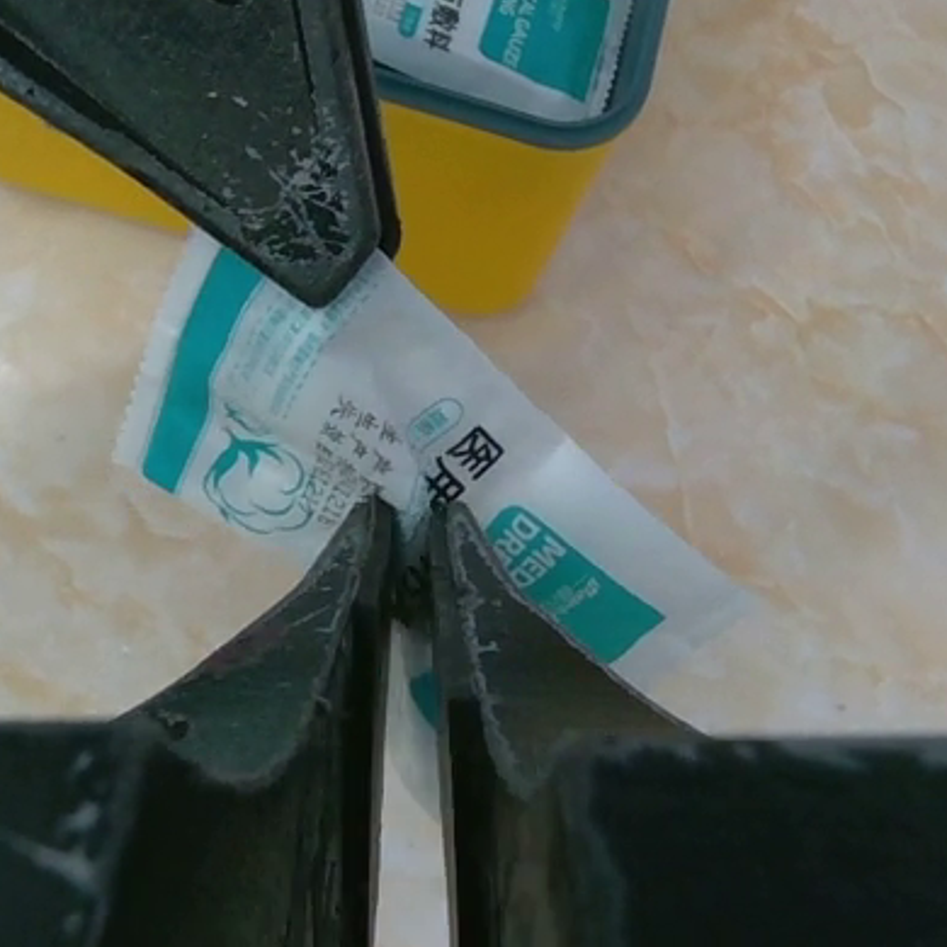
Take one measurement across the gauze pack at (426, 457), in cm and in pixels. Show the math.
Real span ≈ 9.5 cm
Edges: (160, 310), (725, 623)
Span in pixels = √((725 − 160)² + (623 − 310)²) = 646 px
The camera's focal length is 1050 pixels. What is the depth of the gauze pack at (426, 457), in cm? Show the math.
Depth = focal length × real span / span in pixels = 1050 × 9.5 / 646 = 15.4 cm
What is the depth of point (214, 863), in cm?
4.8
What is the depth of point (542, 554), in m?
0.155
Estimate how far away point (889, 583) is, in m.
0.355
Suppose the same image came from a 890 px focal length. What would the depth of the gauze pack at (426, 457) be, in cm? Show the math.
Depth = focal length × real span / span in pixels = 890 × 9.5 / 646 = 13.1 cm
